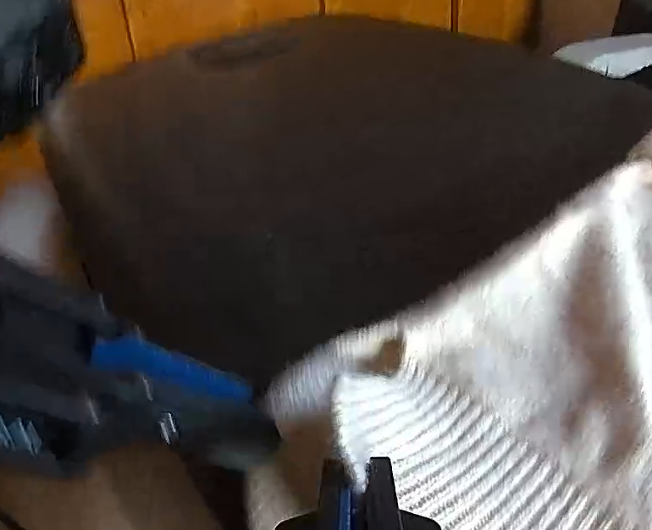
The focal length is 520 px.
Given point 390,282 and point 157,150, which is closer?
point 390,282

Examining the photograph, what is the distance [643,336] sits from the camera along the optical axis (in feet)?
0.587

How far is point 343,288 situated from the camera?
0.242 meters

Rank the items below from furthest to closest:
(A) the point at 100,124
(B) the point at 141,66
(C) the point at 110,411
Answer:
(B) the point at 141,66 → (A) the point at 100,124 → (C) the point at 110,411

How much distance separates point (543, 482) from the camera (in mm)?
137

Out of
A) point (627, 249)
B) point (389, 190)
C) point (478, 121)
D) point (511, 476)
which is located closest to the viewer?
point (511, 476)

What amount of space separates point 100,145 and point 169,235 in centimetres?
23.4

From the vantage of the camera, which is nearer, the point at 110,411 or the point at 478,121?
the point at 110,411

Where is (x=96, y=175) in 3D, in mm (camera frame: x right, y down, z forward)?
(-200, -83, 424)

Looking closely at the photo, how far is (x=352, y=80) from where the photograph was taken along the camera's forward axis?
523mm

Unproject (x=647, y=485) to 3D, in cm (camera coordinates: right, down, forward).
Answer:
(10.1, 6.6, 13.0)

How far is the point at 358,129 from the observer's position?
1.335ft

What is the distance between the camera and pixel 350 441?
145 mm

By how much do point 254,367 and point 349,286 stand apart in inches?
2.33

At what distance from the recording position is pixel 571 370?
0.170m

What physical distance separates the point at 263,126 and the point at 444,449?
353mm

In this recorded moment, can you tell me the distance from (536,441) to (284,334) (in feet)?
0.381

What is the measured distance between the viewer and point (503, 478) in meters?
0.140

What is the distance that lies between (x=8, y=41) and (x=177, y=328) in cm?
17.2

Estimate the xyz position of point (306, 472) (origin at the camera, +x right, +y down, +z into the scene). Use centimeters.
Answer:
(-0.6, 6.0, 14.5)

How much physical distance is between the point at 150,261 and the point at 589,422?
9.57 inches

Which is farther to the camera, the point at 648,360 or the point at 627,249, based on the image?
the point at 627,249

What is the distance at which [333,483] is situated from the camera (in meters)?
0.109
